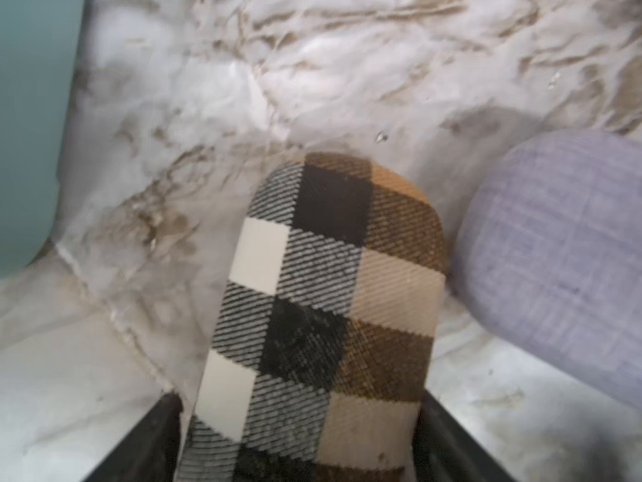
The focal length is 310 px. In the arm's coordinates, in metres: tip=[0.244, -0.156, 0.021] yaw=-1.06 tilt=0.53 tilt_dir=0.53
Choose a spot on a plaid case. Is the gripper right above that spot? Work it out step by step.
Plaid case: at (303, 422)
Going straight down, the gripper lands at: (293, 406)
Error right in the picture ≈ 0.002 m
Error up in the picture ≈ 0.008 m, after correcting for the viewing angle (in raw pixels, the point is below the landing spot)
Picture right, in the arm's axes = (cos(yaw), sin(yaw)) = (cos(-1.06), sin(-1.06)) = (0.489, -0.872)
Picture up, in the arm's axes = (-sin(yaw), cos(yaw)) = (0.872, 0.489)
Move = error right × picture right + error up × picture up = 0.002 × (0.489, -0.872) + 0.008 × (0.872, 0.489) = (0.008, 0.002) m
Target = tip + move = (0.244, -0.156) + (0.008, 0.002) = (0.252, -0.154) m
Distance to move = √(0.008² + 0.002²) = 0.008 m
Lined up (within 0.02 m)? 0.008 < 0.02, so yes
